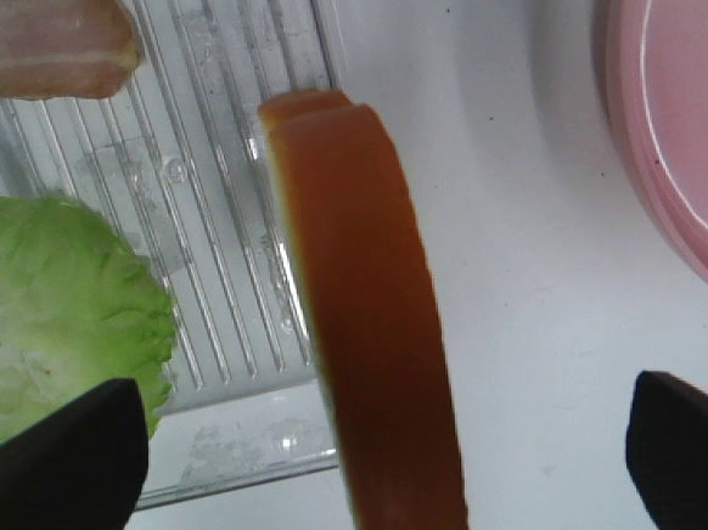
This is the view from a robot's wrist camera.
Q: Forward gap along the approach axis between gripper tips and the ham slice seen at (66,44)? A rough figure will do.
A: About 12 cm.
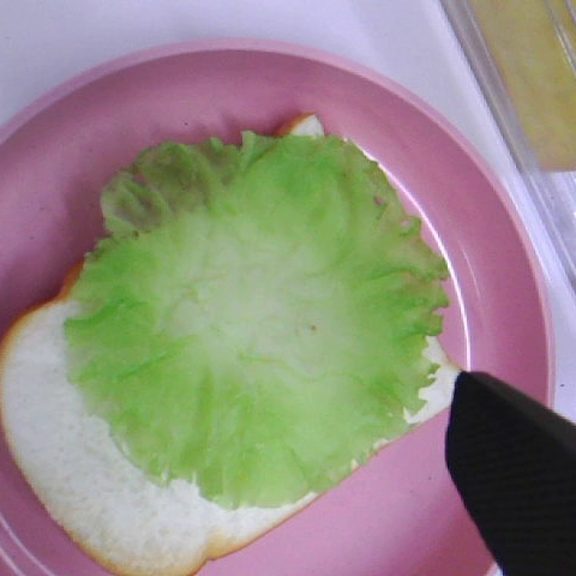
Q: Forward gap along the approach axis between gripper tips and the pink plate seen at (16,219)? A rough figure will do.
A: About 7 cm.
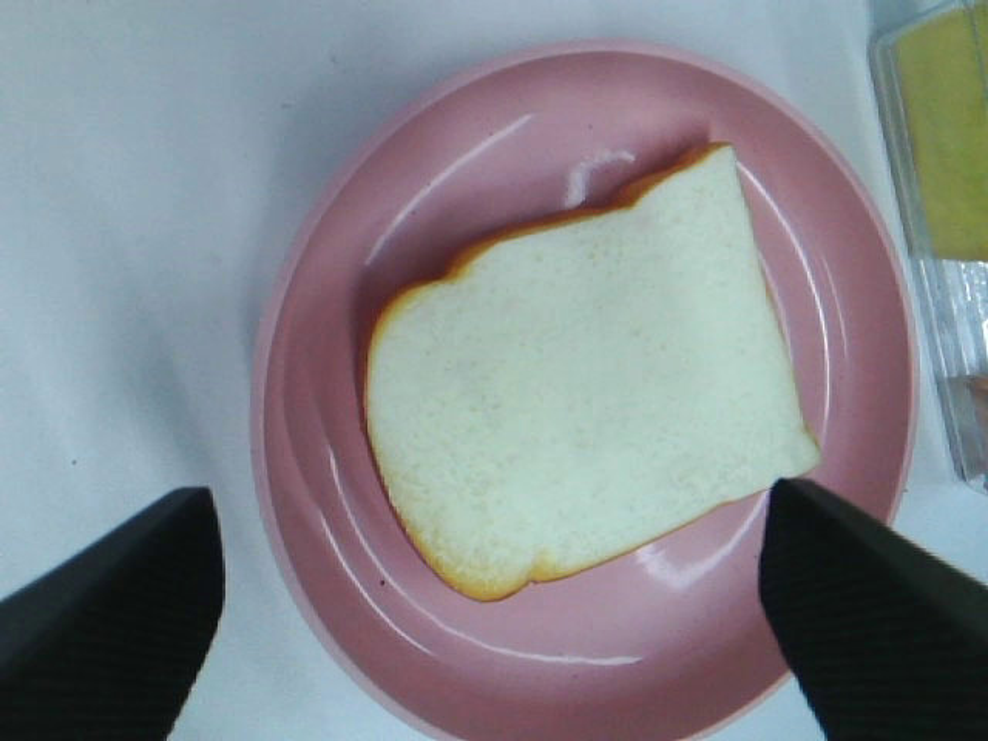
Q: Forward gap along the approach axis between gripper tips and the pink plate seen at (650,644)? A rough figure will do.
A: About 10 cm.
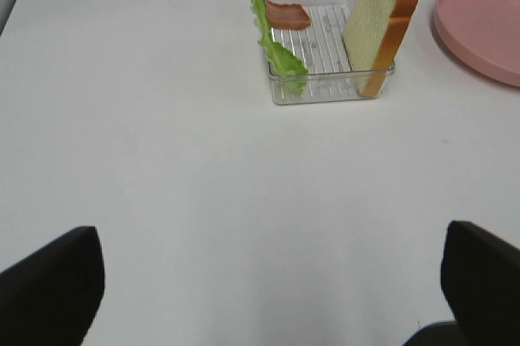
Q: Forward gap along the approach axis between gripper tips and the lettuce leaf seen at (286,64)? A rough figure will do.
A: About 35 cm.
